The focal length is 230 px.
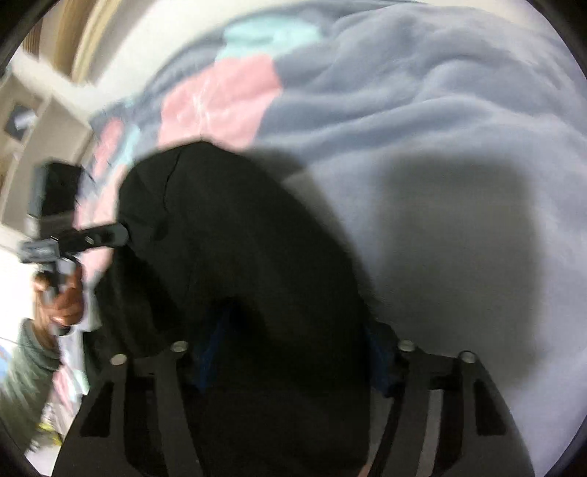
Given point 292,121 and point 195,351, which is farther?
point 292,121

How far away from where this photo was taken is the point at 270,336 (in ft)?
0.341

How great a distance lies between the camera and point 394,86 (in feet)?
0.377

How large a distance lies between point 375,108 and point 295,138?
0.201ft

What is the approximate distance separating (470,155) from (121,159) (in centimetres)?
52.5

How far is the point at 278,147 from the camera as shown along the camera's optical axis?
0.160 metres

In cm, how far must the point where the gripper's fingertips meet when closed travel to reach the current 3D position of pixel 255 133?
14.4

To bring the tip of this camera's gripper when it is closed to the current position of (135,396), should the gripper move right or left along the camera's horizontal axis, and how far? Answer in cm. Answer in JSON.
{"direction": "left", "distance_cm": 5.4}

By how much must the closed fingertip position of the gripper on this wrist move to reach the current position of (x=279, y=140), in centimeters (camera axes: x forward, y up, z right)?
(3.2, 11.6, -1.2)

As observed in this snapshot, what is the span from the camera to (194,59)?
0.840 feet

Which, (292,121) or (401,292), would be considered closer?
(401,292)

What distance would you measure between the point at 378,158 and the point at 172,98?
345 millimetres

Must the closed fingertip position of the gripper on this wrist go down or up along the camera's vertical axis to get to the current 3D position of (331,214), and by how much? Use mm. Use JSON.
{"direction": "up", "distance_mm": 53}

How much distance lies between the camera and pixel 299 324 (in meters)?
0.100

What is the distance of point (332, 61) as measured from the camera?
5.54 inches

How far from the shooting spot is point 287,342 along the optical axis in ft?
0.328

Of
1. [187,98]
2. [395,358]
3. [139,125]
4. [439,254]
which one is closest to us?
[395,358]

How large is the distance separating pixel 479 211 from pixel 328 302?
0.092m

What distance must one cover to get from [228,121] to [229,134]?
0.061 ft

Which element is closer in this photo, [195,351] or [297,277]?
[195,351]

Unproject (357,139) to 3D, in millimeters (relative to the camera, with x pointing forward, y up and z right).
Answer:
(126, 64, 39)

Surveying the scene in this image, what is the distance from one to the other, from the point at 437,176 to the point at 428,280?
54 mm

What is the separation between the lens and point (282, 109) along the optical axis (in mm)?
164

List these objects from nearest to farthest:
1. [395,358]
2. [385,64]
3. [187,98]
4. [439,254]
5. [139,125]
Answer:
[395,358], [439,254], [385,64], [187,98], [139,125]

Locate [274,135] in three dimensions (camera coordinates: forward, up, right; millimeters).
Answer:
(165, 86, -15)

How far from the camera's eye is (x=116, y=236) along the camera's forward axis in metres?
0.161

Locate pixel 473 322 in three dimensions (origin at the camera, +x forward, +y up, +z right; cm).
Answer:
(7.9, -3.7, 8.6)
